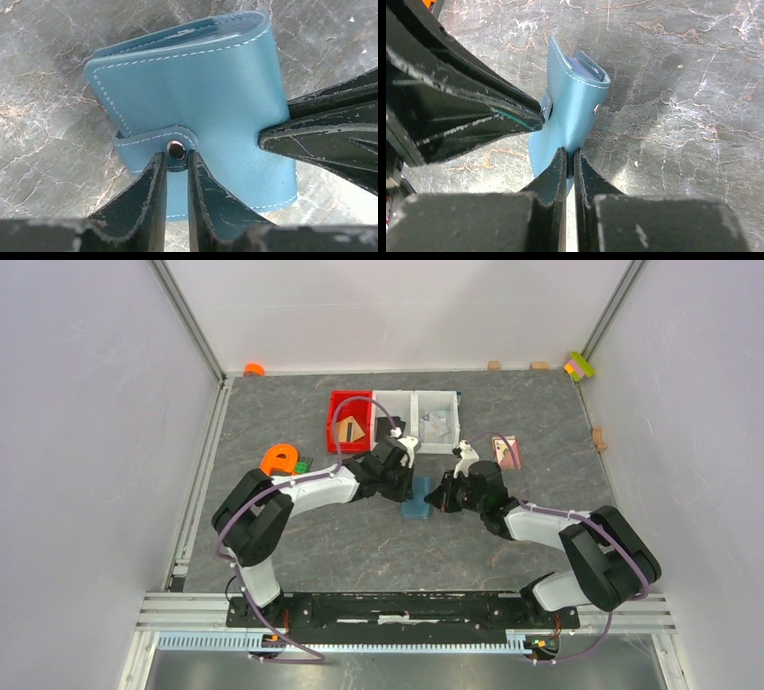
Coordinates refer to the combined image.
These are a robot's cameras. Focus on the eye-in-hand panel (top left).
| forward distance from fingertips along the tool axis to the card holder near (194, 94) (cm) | 0.9 |
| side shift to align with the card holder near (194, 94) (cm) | right: 0.8 |
